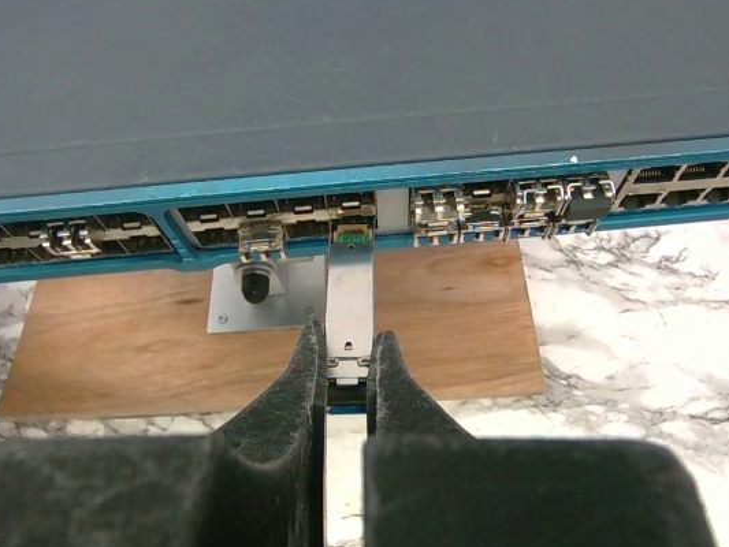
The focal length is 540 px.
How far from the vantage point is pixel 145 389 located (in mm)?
439

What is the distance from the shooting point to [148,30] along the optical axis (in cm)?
17.7

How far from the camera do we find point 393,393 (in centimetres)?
9.9

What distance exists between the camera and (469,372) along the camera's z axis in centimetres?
41.7

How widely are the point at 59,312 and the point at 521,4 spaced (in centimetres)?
46.3

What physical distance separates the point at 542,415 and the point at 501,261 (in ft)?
0.430

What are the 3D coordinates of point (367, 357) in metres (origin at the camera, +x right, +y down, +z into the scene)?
(0.001, 0.022, 0.139)

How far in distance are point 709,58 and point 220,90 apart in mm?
150

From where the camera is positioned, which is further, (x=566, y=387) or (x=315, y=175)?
(x=566, y=387)

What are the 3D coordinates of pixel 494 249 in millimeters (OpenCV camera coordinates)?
(114, -21, 466)

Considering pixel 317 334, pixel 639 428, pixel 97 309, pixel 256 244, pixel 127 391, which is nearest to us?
pixel 317 334

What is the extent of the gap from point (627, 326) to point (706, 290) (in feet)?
0.259

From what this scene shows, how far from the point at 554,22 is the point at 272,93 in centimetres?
9.3

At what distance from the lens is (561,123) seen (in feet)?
0.498

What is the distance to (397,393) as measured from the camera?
0.324 ft

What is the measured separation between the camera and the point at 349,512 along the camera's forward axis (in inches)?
15.38

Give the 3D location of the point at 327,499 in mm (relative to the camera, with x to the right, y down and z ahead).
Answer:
(-7, 43, 101)

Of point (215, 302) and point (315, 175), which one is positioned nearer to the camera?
point (315, 175)

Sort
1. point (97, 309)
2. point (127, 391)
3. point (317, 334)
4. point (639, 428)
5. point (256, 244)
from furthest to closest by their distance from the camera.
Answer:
point (97, 309), point (127, 391), point (639, 428), point (256, 244), point (317, 334)

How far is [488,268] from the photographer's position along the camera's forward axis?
0.457m

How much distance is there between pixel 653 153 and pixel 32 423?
494 mm

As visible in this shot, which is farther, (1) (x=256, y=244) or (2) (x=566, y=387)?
(2) (x=566, y=387)

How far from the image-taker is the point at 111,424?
441mm
